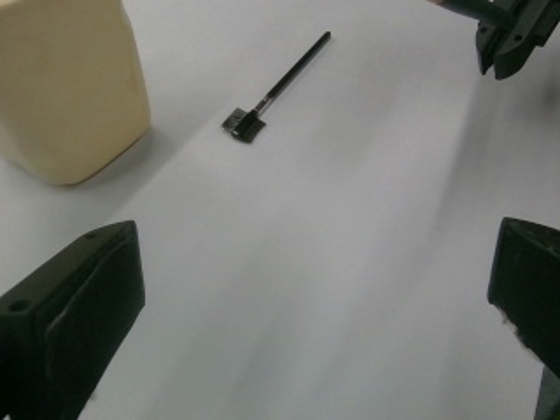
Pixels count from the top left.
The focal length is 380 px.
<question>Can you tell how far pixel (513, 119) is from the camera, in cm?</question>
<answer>Roughly 30.4cm from the viewpoint.</answer>
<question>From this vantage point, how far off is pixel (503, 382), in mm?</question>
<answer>About 185mm from the camera.</answer>
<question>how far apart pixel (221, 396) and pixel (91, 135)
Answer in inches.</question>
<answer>Roughly 6.1in.</answer>
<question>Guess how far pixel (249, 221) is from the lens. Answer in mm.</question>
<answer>Looks like 226mm.</answer>
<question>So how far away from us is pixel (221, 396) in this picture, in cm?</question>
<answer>Its depth is about 17.0cm.</answer>
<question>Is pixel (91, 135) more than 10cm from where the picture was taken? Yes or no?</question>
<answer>Yes</answer>
